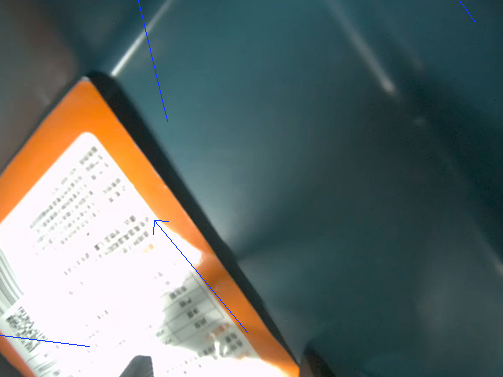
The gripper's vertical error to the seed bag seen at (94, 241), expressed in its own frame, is 3 cm up.
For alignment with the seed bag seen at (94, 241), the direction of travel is left.
